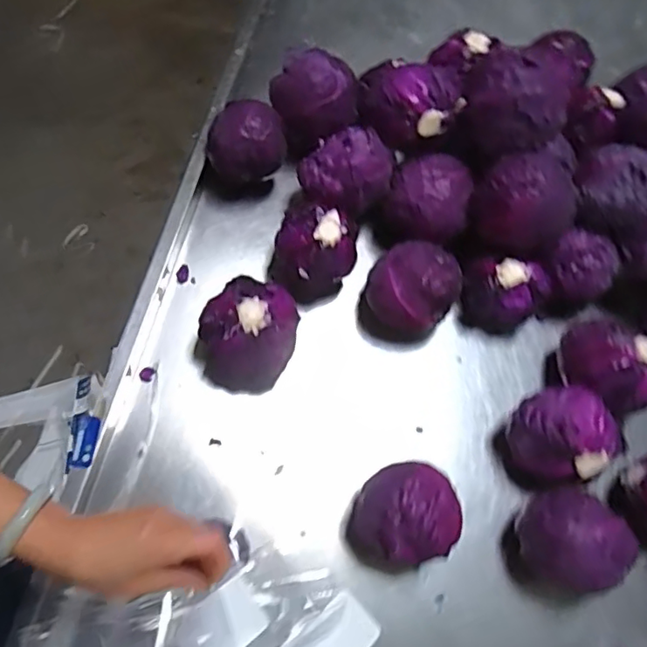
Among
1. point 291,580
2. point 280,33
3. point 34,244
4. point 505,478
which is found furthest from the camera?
point 34,244

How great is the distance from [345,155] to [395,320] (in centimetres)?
21.6

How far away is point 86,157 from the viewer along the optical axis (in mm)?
1774

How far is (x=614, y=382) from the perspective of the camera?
2.333ft

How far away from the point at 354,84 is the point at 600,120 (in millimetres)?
346

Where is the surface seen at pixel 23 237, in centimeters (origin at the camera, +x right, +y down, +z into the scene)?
(-92.2, -26.3, 164.0)

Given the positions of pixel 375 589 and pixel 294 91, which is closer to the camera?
pixel 375 589

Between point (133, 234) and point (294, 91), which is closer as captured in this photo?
point (294, 91)

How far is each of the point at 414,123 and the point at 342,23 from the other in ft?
1.22

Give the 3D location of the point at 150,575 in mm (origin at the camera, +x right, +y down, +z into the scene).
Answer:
(-140, 204, 439)

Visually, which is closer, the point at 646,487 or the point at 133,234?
the point at 646,487

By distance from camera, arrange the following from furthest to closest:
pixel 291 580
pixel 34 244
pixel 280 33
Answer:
1. pixel 34 244
2. pixel 280 33
3. pixel 291 580

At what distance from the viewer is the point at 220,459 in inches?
26.44

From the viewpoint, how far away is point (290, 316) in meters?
0.67

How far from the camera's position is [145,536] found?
0.43 m

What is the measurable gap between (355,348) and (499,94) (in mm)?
345

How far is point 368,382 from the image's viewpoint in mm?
755

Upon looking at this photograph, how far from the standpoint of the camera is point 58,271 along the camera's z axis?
1607mm

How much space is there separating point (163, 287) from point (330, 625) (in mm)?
453

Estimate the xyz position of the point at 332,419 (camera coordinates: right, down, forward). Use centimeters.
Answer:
(0.7, 12.2, 72.3)

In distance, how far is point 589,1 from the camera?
1.09 meters

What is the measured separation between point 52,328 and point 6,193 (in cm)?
51.0

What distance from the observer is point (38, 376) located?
1.46 m
